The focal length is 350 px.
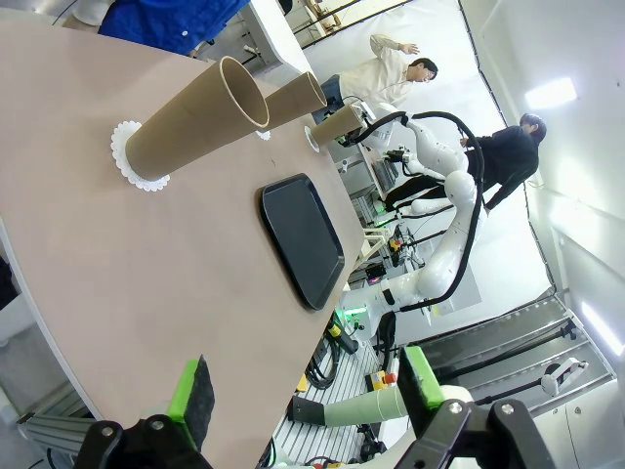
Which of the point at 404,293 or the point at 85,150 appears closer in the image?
the point at 85,150

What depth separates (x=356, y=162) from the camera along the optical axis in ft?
8.96

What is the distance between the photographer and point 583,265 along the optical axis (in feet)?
10.24

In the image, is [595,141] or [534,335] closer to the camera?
[595,141]

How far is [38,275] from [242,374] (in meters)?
0.28

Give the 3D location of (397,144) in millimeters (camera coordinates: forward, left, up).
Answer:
(3346, -863, 930)

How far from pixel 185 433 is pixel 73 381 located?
22.2cm

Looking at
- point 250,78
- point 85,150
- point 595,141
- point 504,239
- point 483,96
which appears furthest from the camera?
point 504,239

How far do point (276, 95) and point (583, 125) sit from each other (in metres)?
2.95

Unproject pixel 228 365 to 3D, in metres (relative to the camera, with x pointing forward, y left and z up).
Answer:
(0.410, 0.102, -0.157)

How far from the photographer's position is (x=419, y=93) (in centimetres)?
310.5

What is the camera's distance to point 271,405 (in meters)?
0.46

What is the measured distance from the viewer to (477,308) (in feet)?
11.51

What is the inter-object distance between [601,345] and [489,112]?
269.1 centimetres

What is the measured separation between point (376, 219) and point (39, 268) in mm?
2586

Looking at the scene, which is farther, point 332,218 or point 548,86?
point 548,86

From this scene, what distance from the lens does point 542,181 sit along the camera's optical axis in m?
3.59

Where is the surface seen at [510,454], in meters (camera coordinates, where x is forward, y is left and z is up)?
(0.073, -0.054, -0.059)

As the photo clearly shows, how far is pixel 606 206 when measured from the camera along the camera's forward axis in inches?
91.53

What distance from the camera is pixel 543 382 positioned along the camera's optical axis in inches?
48.69

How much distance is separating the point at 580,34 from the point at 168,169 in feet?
9.47

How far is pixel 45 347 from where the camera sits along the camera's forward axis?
788 mm

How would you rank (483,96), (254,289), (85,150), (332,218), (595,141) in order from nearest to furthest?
(85,150), (254,289), (332,218), (595,141), (483,96)
